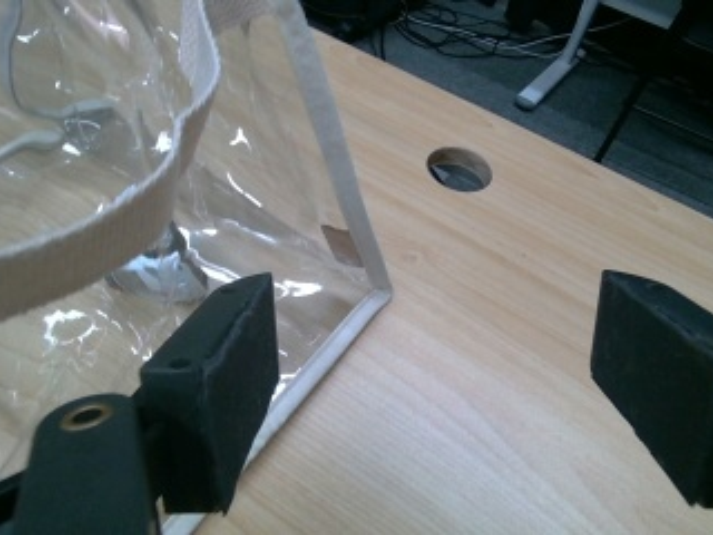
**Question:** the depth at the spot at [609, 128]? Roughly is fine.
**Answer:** Close to 145 centimeters.

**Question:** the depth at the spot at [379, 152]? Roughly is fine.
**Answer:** Close to 35 centimeters.

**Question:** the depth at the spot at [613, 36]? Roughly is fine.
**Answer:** Close to 160 centimeters.

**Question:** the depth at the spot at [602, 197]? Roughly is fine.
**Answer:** Close to 35 centimeters.

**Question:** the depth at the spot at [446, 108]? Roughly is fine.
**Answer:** Close to 39 centimeters.

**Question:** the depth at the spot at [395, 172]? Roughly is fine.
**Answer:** Close to 34 centimeters.

